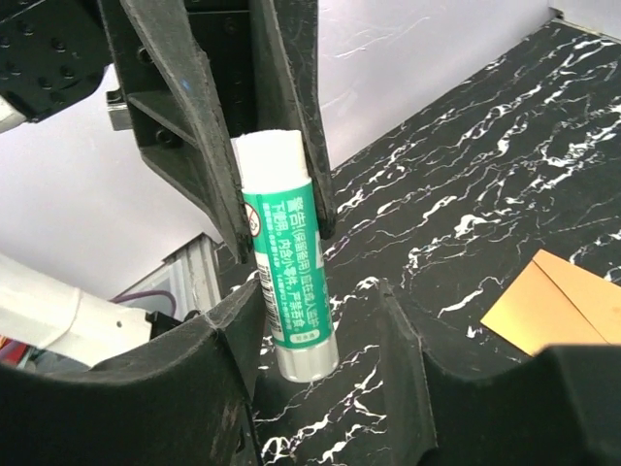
<question>Determine whether the green-labelled glue stick near column 283, row 263 or the point at column 108, row 260 is closer to the camera.</question>
<answer>Closer: the green-labelled glue stick near column 283, row 263</answer>
<question>From the camera, how far is the point at column 580, row 379 (cm)?</question>
<answer>I'd estimate 3.1 centimetres.</answer>
<question>Tell me whether the point at column 297, row 318 is closer to the camera than the point at column 203, row 172. Write 1 for yes and 0 for no.</question>
<answer>1</answer>
<question>How far away does the point at column 273, row 401 sit from the point where this was shot (cm)?</question>
<answer>Looks like 51.6 centimetres.</answer>
<question>Tell me which of the point at column 565, row 36 and the point at column 277, row 193 sits nearer to the lens.</question>
<answer>I'd say the point at column 277, row 193.</answer>
<question>In the actual world, the point at column 580, row 379 is how far from the point at column 108, row 260 (cm)?</question>
<answer>Close to 82.9 centimetres.</answer>
